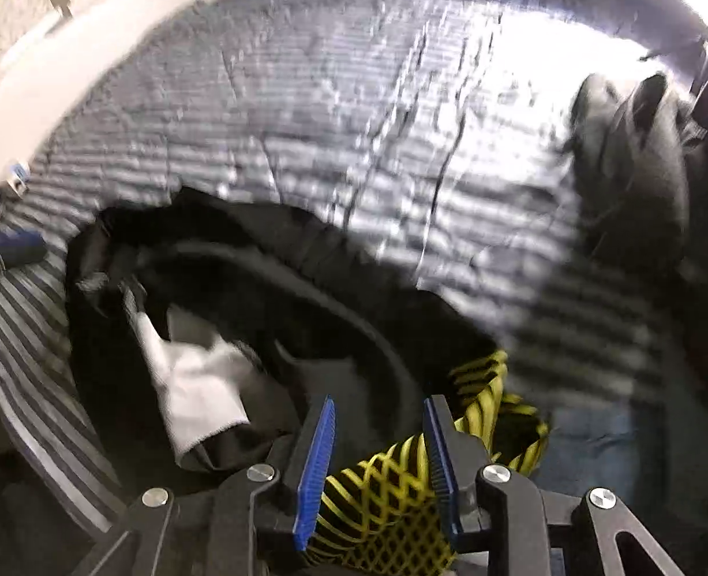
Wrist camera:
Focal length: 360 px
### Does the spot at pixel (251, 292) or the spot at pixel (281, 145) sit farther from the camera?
The spot at pixel (281, 145)

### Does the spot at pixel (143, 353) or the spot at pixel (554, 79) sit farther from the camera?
The spot at pixel (554, 79)

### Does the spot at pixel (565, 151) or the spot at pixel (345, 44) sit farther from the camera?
The spot at pixel (345, 44)

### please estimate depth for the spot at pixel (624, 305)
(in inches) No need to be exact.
8 inches

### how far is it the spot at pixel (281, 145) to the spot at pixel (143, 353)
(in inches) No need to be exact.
9 inches

